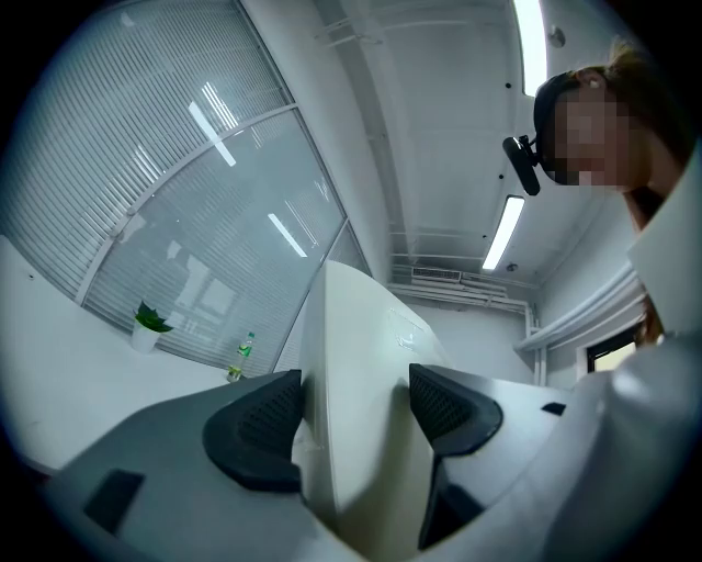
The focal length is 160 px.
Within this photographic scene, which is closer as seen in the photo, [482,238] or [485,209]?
[485,209]

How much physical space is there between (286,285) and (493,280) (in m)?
3.404

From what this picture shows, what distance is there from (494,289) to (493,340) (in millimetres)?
977

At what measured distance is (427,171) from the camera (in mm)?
1841

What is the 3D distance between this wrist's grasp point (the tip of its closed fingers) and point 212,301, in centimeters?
85.5

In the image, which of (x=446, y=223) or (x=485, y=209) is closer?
(x=485, y=209)

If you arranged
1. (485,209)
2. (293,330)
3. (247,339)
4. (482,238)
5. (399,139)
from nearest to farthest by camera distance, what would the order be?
(247,339)
(293,330)
(399,139)
(485,209)
(482,238)

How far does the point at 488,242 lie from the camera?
2.281 m

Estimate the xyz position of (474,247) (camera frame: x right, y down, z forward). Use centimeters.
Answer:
(214.7, -62.2, 249.7)

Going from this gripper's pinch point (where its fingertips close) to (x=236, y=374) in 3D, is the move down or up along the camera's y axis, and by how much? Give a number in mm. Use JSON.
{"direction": "down", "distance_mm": 397}

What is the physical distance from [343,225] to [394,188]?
53.66 inches

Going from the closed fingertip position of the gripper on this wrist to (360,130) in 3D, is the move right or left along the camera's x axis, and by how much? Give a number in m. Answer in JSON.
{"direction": "right", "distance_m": 0.097}

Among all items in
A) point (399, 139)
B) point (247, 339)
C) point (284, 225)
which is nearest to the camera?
point (247, 339)

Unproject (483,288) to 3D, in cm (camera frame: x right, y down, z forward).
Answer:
(239.1, 9.6, 256.7)

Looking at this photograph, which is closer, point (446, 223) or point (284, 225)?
point (284, 225)

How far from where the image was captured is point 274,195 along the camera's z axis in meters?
0.886

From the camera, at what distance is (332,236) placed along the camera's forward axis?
1493mm

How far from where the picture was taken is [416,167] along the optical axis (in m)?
1.850

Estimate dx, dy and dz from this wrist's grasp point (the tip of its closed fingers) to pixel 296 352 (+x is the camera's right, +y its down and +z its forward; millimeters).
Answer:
(-435, 490, 1086)

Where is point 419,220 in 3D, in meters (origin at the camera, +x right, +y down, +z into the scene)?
(1.115, -1.038, 2.531)

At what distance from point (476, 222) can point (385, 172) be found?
1.580 meters

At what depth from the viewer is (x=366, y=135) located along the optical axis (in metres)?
1.789

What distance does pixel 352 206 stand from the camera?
67.26 inches

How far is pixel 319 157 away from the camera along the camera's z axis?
3.799ft

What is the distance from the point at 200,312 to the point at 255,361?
46.1 cm

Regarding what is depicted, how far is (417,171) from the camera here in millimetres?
1895

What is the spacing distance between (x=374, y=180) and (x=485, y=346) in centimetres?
343.2
